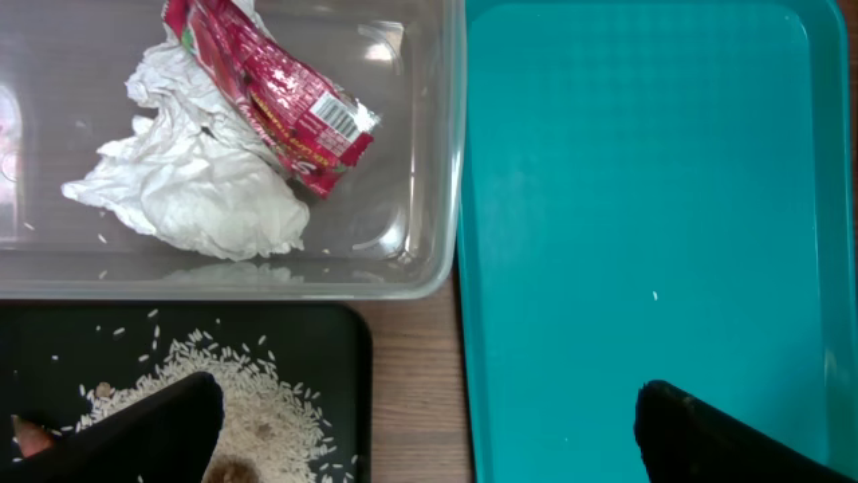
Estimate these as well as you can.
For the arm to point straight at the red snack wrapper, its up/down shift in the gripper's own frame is 2.1 centimetres up.
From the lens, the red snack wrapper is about 26.2 centimetres away.
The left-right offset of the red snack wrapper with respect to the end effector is 7.0 centimetres left.
